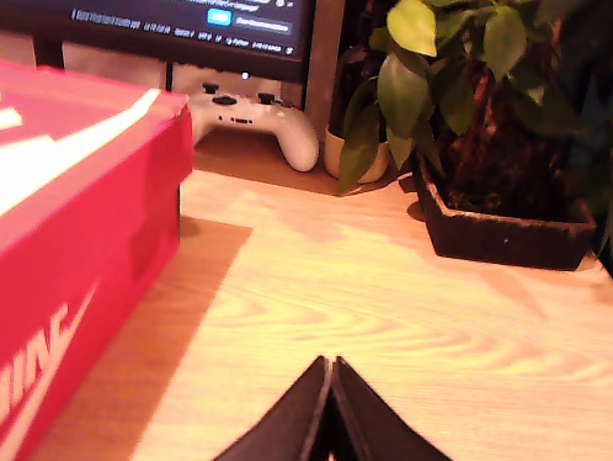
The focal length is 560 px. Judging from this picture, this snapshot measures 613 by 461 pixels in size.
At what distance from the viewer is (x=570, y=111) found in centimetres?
40.7

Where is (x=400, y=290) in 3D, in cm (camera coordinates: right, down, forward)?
(6.7, 4.3, 39.4)

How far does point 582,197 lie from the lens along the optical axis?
1.508 ft

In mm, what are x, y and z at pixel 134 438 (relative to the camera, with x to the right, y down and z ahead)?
(-81, 99, 265)

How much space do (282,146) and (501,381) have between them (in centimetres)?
32.4

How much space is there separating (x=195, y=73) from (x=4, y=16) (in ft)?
0.581

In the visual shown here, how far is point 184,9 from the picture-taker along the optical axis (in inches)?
16.48

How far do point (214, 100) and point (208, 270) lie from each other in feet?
0.768

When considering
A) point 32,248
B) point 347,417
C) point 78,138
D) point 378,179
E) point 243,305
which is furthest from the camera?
point 378,179

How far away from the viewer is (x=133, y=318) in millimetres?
338

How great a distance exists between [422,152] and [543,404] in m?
0.225

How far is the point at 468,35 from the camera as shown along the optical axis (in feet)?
1.241

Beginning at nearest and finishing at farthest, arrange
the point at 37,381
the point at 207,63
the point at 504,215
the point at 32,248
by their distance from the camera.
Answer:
the point at 32,248 → the point at 37,381 → the point at 207,63 → the point at 504,215

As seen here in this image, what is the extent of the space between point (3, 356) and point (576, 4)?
0.354m

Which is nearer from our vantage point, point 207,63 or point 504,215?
point 207,63

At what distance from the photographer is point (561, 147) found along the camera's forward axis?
481mm

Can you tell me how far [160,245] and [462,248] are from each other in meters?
0.226

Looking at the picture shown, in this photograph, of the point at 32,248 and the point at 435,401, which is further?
the point at 435,401

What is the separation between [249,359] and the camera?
12.56 inches

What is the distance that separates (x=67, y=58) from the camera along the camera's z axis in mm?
562

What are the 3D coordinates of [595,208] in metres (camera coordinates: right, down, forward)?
(0.230, -0.017, 0.444)

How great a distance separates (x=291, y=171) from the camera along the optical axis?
55.0cm

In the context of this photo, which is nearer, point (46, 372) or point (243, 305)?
point (46, 372)
